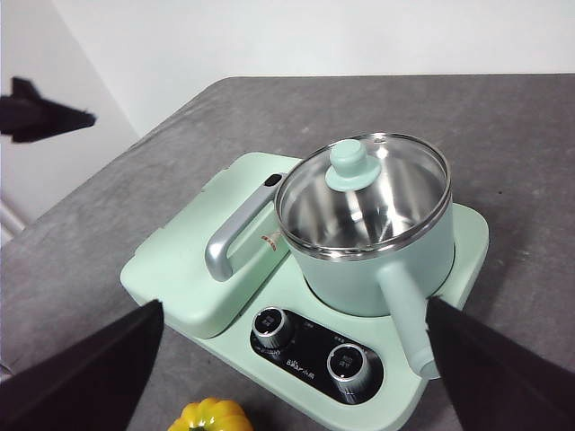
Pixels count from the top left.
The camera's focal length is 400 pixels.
What's your best estimate of how long the lid seen at (368, 193) is, in centimetres? Use a full sentence.
Answer: Tip to tip, the lid seen at (368, 193) measures about 15 cm.
Give me the range from the camera to the lid seen at (368, 193). Give it in centimetres. Use a full sentence.
Answer: The lid seen at (368, 193) lies at roughly 35 cm from the camera.
